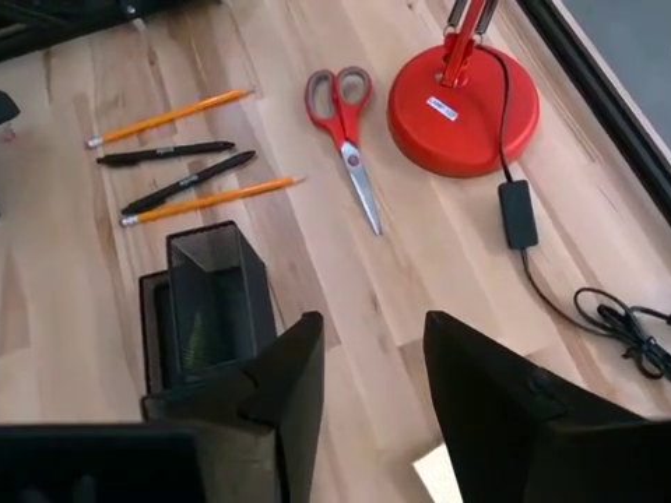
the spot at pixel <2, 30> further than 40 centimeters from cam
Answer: yep
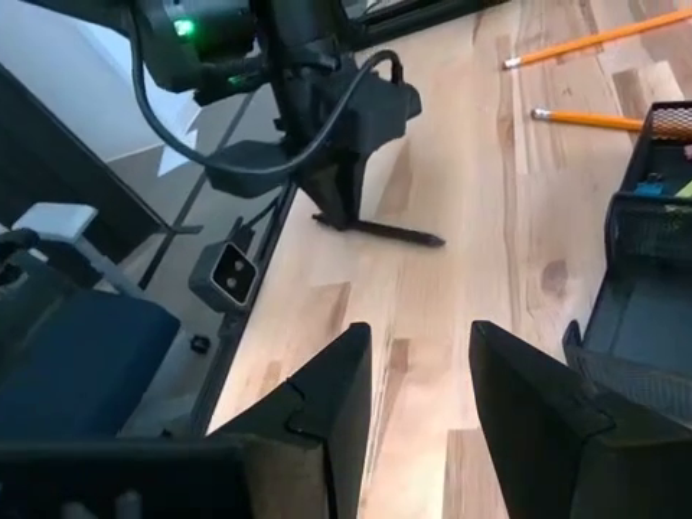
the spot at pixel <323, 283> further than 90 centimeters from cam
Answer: nope
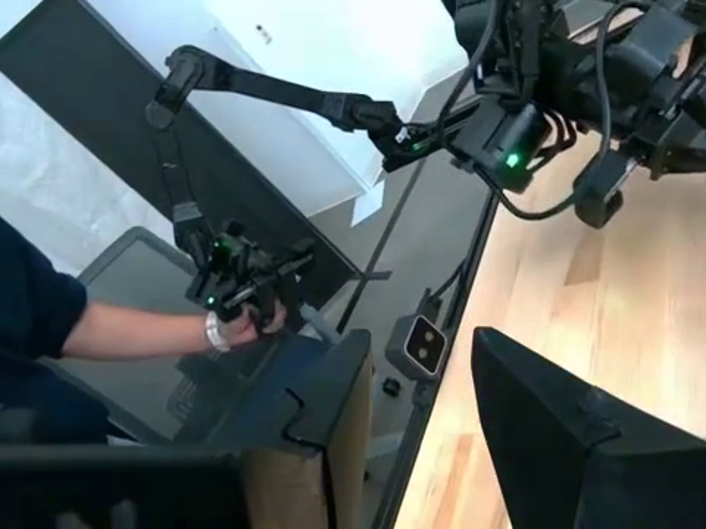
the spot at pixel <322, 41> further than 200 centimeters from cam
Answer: yep
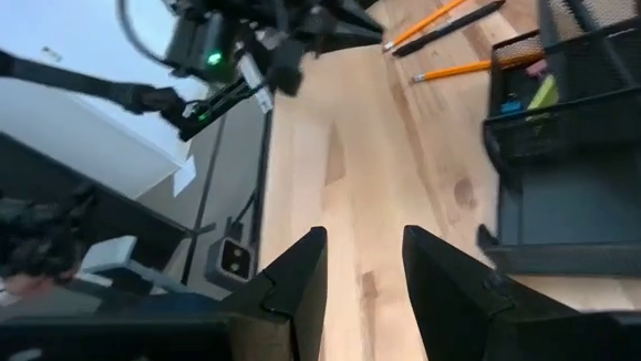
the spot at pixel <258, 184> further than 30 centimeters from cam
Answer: yep
